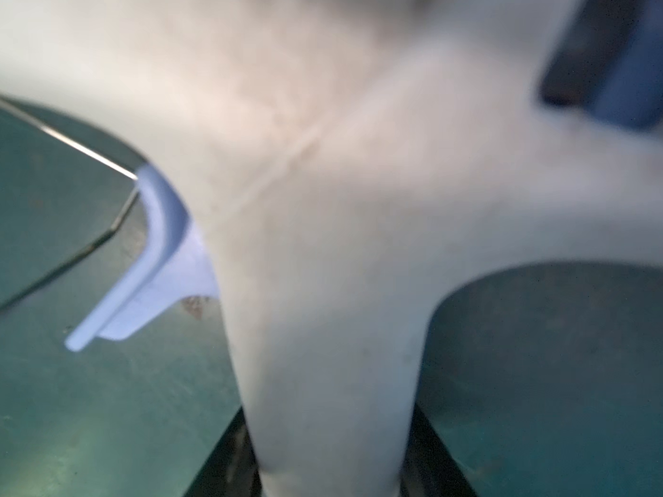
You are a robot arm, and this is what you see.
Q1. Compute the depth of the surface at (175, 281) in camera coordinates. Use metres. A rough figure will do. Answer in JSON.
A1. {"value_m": 0.07}

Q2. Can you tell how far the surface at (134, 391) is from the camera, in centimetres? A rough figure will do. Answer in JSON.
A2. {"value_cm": 10}

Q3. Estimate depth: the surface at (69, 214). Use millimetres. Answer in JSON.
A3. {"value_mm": 69}

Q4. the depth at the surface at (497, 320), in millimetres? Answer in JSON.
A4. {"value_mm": 81}

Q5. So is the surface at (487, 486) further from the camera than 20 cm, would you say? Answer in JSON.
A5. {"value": false}

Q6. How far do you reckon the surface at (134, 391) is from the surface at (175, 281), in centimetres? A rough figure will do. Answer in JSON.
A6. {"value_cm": 6}

